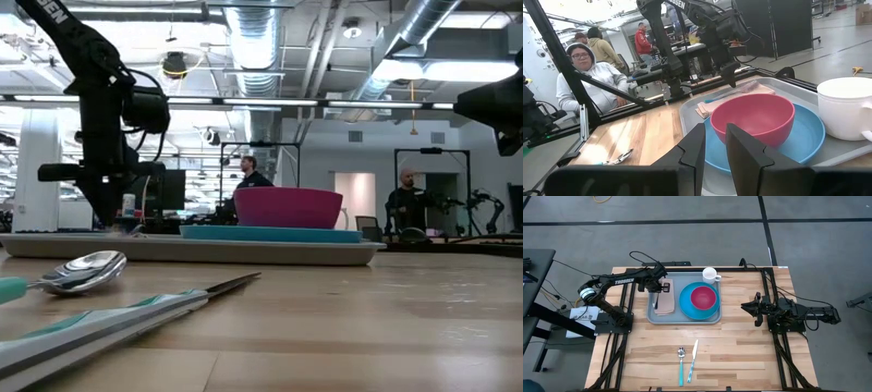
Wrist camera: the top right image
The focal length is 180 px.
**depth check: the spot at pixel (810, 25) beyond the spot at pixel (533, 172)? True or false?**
true

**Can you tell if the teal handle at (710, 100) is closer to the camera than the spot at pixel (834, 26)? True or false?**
true

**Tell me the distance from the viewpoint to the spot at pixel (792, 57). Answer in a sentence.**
It's roughly 11.6 ft from the lens.

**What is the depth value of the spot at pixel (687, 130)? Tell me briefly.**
About 1.6 ft from the camera.

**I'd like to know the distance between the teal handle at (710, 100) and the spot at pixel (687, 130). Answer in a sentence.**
They're about 0.6 ft apart.

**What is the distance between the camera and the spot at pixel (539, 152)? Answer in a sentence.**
It's about 2.1 ft away.

